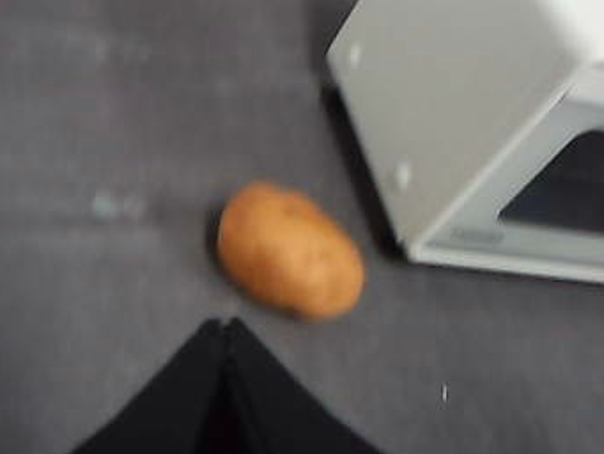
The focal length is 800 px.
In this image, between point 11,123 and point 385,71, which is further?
point 385,71

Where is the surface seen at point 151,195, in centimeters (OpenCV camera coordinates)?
(-9.4, -1.9, 49.6)

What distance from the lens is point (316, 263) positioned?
1.502ft

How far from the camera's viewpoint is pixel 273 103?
24.08 inches

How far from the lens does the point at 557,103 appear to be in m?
0.43

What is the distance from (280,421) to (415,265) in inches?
18.74

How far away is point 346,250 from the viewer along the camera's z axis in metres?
0.48

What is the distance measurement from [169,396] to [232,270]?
0.37 meters

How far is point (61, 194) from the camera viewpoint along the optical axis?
0.46 m

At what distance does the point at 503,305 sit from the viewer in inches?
22.87

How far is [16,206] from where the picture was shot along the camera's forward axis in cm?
44.3

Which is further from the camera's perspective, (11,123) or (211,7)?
(211,7)

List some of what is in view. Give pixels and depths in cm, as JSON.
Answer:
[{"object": "smooth oval orange-brown potato", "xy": [293, 252], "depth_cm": 45.6}]

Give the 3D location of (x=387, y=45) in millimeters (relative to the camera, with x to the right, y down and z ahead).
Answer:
(58, -126, 558)

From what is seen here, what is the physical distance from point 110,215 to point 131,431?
1.281ft

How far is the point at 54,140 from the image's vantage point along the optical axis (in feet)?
1.60

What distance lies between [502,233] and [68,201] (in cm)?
27.4

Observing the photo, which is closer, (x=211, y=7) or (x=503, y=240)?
(x=503, y=240)
